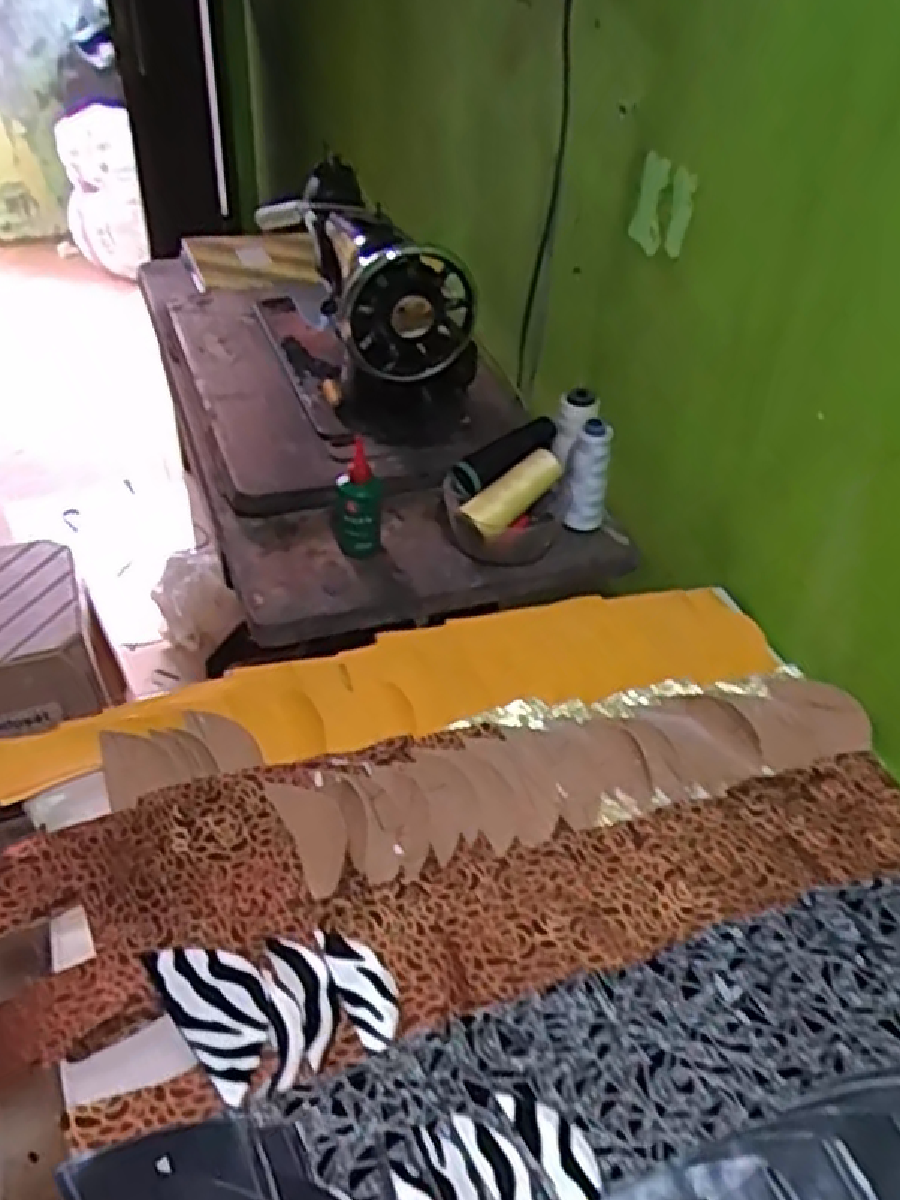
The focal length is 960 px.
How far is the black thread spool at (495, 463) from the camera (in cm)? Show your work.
Endpoints: (454, 485), (555, 424)
Actual size ≈ 11.5 cm
Apparent size = √((555 - 454)² + (485 - 424)²) = 118 px
Distance = focal length · actual size / apparent size = 960 · 11.5 / 118 = 93.6 cm
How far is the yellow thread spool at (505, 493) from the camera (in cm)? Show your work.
Endpoints: (472, 526), (559, 460)
Actual size ≈ 10.4 cm
Apparent size = √((559 - 472)² + (526 - 460)²) = 109 px
Distance = focal length · actual size / apparent size = 960 · 10.4 / 109 = 91.6 cm
